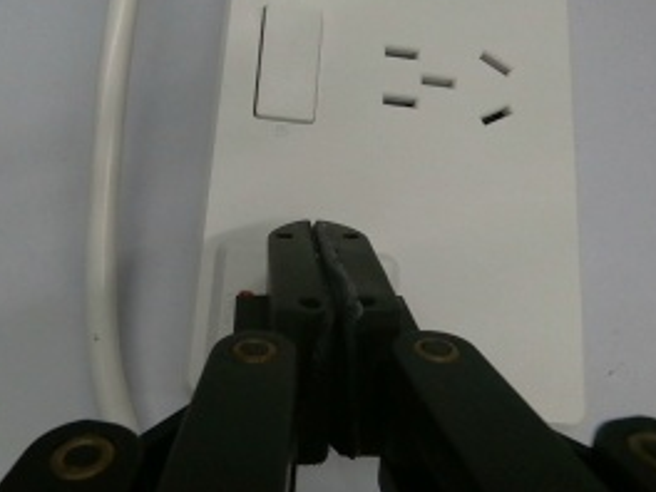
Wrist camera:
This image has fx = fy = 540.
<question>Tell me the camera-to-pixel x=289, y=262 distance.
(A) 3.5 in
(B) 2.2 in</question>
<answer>A</answer>
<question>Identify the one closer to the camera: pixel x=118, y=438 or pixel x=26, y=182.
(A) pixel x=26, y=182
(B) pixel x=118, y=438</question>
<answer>B</answer>
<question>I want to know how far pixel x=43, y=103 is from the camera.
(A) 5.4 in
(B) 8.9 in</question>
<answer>A</answer>
